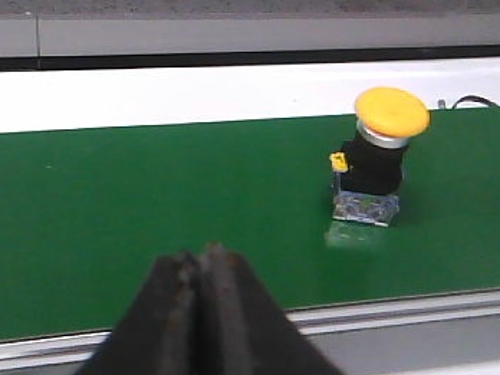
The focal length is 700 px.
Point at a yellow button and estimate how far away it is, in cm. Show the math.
Position in the image: (391, 112)
Opposite edges: (357, 112), (428, 112)
Span in pixels = 428 - 357 = 71 px
Real span ≈ 3.7 cm
Depth = focal length · real span / span in pixels = 700 · 3.7 / 71 = 36.5 cm
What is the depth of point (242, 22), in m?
0.612
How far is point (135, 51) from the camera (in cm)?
61.7
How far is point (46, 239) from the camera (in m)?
0.372
